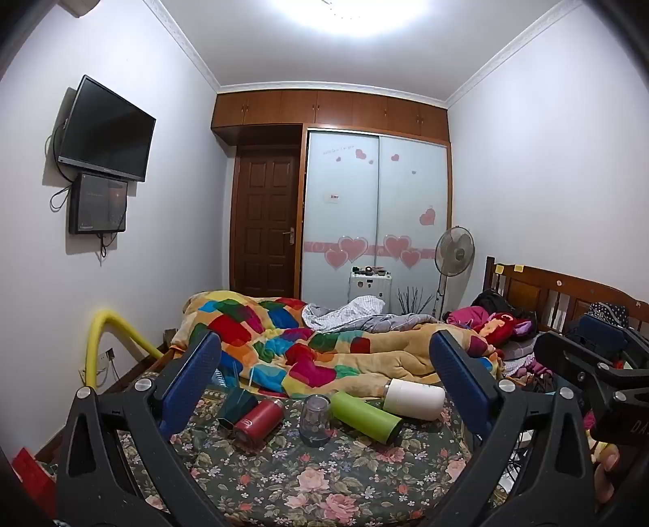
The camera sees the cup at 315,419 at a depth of 41.2 centimeters.
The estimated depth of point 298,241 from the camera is 236.6 centimeters.
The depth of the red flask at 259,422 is 40.0 centimeters.
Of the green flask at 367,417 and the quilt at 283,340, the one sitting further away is the quilt.
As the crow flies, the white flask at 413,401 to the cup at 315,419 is 21.1 centimeters.
